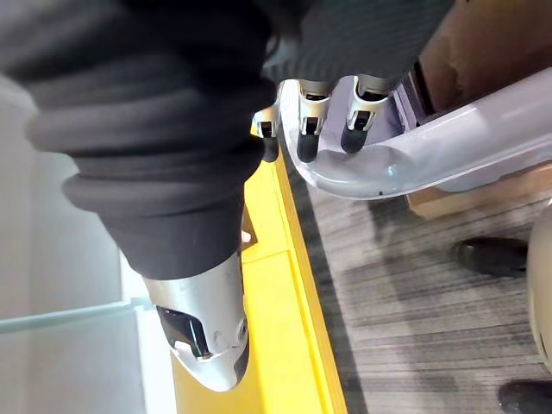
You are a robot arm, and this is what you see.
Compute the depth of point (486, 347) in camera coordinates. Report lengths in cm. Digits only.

48.9

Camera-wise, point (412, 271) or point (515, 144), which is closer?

point (515, 144)

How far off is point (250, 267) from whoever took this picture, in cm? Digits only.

54.9

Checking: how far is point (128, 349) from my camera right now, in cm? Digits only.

91.2

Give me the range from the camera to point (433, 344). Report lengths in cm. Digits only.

53.8

